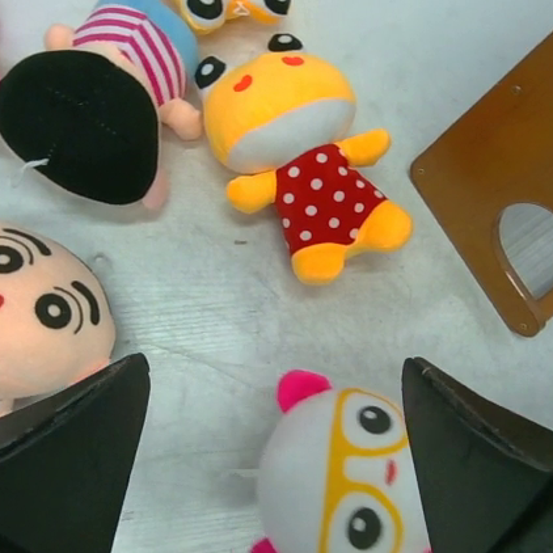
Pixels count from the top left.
From the end effector fingertips to the peach-faced boy doll @ (11, 324) it is 213 millimeters.
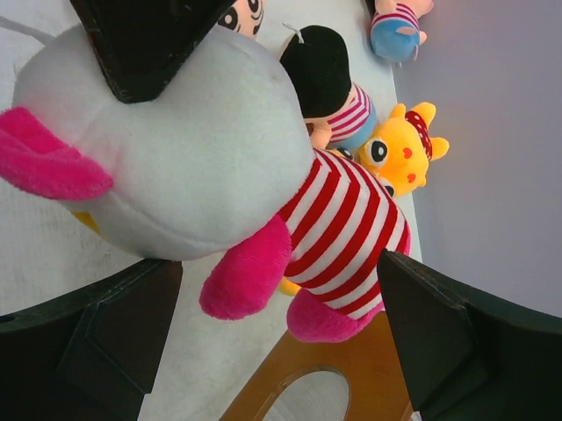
From the end effector fingertips to the striped doll @ (338, 110) it is 301 millimeters.
